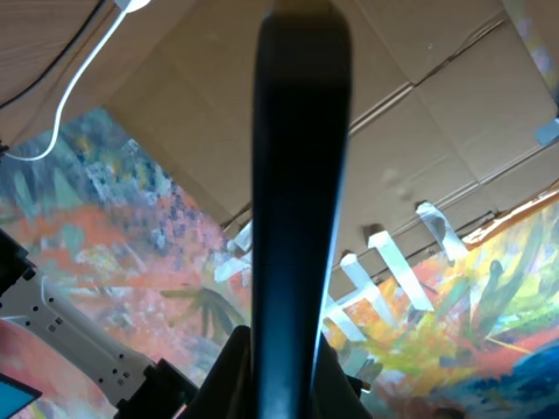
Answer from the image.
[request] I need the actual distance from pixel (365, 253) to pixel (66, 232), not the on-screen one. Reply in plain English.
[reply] The Euclidean distance from pixel (365, 253) to pixel (66, 232) measures 91cm.
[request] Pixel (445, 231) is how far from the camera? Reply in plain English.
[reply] Pixel (445, 231) has a depth from the camera of 104cm.
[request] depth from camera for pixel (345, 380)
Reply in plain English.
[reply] The scene depth at pixel (345, 380) is 6cm.
